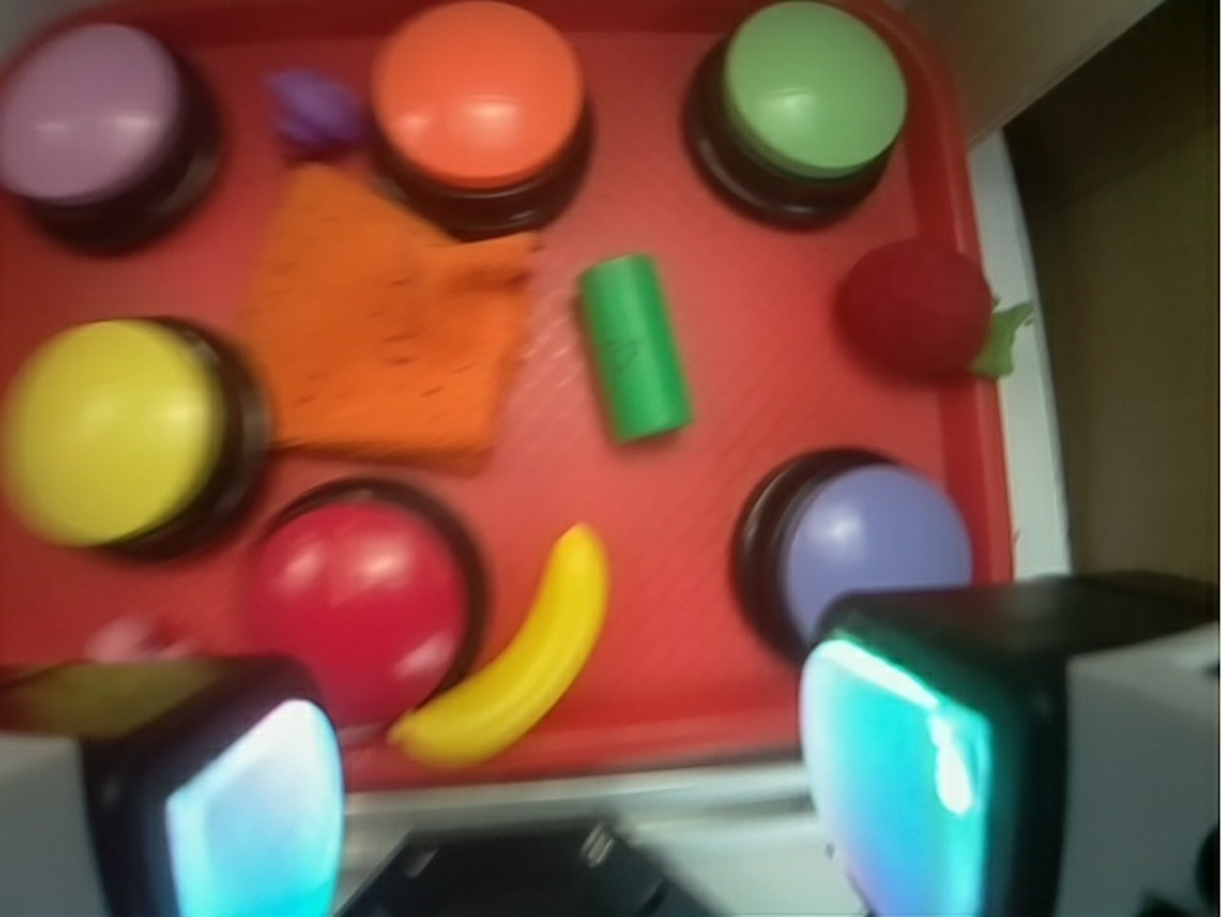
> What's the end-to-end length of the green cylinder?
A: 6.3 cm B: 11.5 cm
A
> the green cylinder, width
2.9 cm
